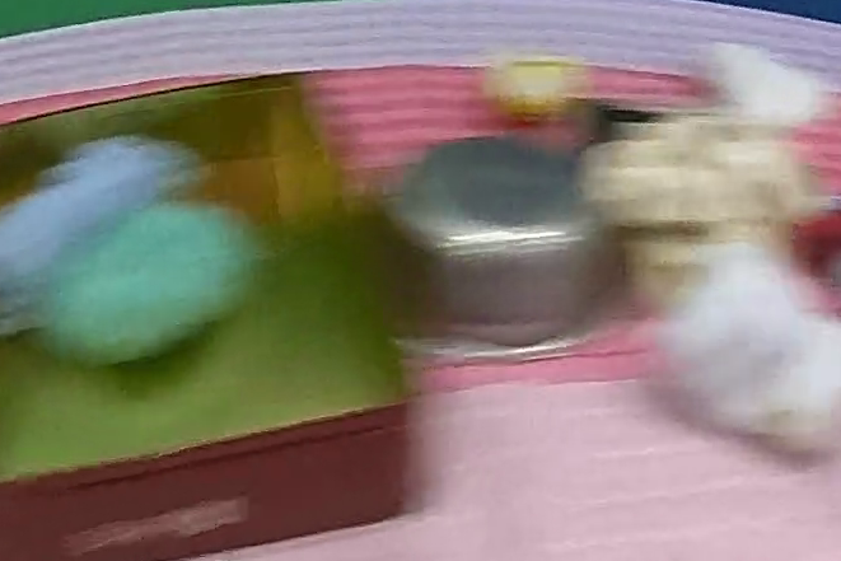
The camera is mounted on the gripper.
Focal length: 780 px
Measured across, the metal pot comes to 85 mm.
